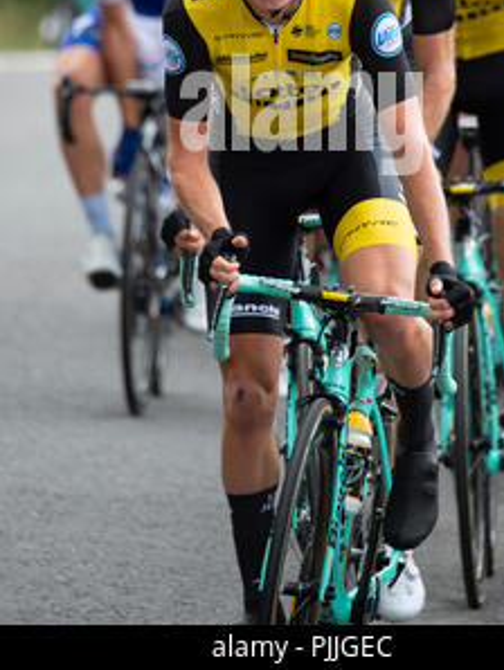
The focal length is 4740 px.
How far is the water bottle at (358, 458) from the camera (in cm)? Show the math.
Opposite edges: (360, 410), (357, 513)
Physical span ≈ 23.9 cm
Apparent span = √((360 − 357)² + (513 − 410)²) = 103 px
Depth = focal length × physical span ÷ apparent span = 4740 × 23.9 ÷ 103 = 1099.9 cm
